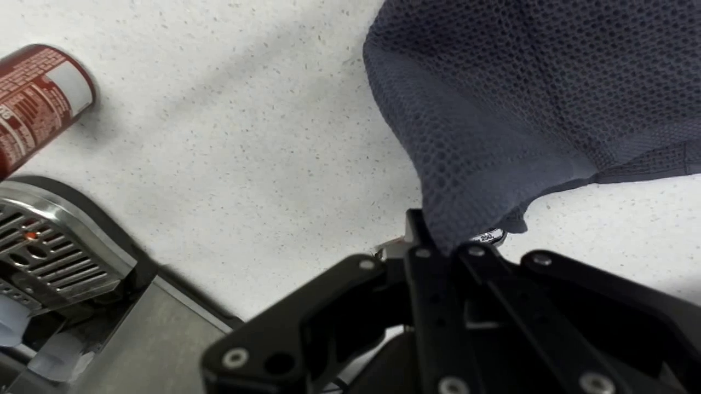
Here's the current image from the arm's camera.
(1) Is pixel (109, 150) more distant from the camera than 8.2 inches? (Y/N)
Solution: Y
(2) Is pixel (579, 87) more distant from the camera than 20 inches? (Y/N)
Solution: N
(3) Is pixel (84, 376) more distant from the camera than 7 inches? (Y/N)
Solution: Y
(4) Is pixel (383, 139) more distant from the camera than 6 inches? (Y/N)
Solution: Y
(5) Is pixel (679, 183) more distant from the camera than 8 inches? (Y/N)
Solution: Y
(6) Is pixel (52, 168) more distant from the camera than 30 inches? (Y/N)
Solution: N
